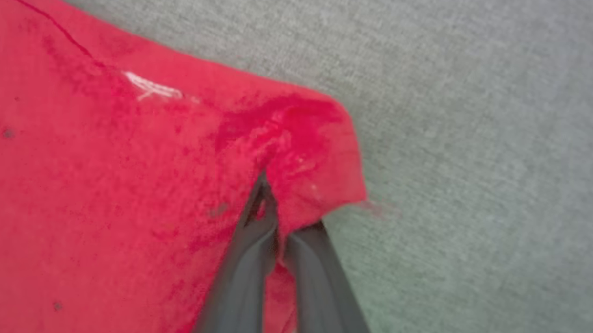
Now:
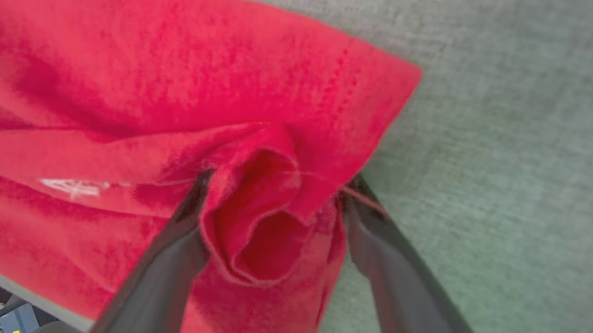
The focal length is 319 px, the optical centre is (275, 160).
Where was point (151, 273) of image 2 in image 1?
moved
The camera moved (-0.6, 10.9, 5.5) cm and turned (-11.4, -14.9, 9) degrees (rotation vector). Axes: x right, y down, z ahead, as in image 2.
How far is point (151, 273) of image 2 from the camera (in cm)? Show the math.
Same point in image 1: it moved, so can't triangulate
Estimated depth: about 7.0 cm
